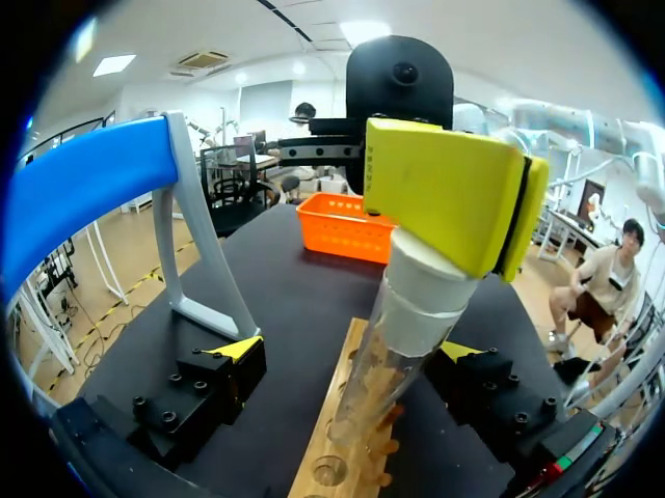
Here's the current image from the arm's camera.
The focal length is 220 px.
Query: How far apart, point to point, are the spot at pixel (x=411, y=400) and the spot at pixel (x=271, y=112)?
(A) 11881 mm
(B) 6195 mm
Result: (B)
Query: What's the camera depth reading for the spot at pixel (x=426, y=406)?
(A) 91 mm
(B) 196 mm
(C) 133 mm
(D) 62 mm
Result: (B)
Query: Tell me which of the spot at pixel (x=221, y=228) and the spot at pixel (x=312, y=263) is more distant from the lens.
(A) the spot at pixel (x=312, y=263)
(B) the spot at pixel (x=221, y=228)
Result: (B)
